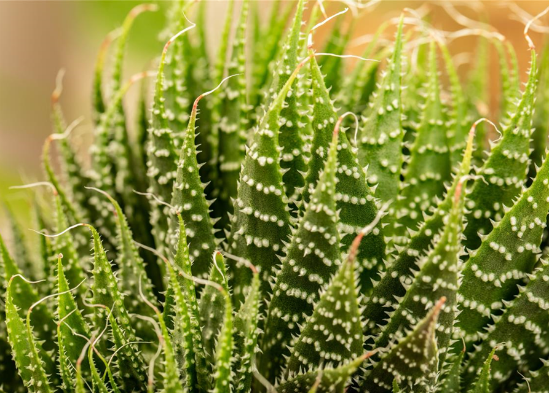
- Does the young leaf @ (304, 268) appear deeper in the image than the spot at pixel (47, 327)?
A) Yes B) No
- B) No
- Camera distance of the spot at pixel (217, 152)?
A) 15 centimetres B) 29 centimetres C) 57 centimetres D) 109 centimetres
- A) 15 centimetres
- What's the depth of the spot at pixel (103, 166) in this frame?
A) 45 centimetres B) 16 centimetres C) 22 centimetres D) 32 centimetres
- B) 16 centimetres
- Guess how far the spot at pixel (258, 156) is from the lens.
A) 12 centimetres B) 51 centimetres C) 25 centimetres
- A) 12 centimetres
- How far is the young leaf @ (304, 268) to the spot at pixel (103, 166)?
A) 10 centimetres B) 5 centimetres
- B) 5 centimetres
- The spot at pixel (47, 327) is how far from the spot at pixel (217, 152)?
A) 4 centimetres B) 7 centimetres C) 2 centimetres D) 3 centimetres
- A) 4 centimetres
